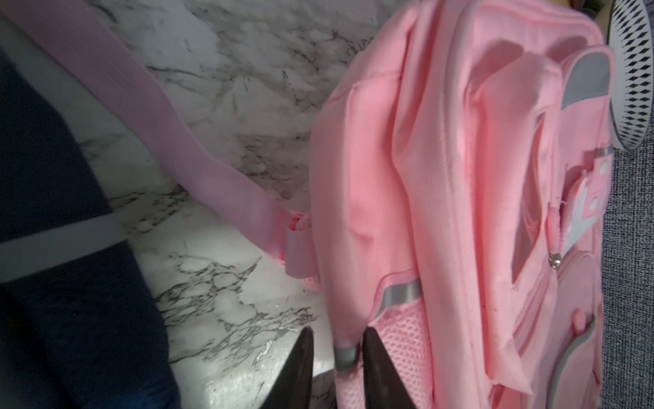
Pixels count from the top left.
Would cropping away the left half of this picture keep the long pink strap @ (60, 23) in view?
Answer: No
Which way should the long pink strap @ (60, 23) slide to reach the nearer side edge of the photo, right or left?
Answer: Left
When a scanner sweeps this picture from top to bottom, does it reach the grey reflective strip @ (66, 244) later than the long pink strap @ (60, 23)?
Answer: Yes
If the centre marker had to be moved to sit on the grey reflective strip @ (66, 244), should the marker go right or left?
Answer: Left
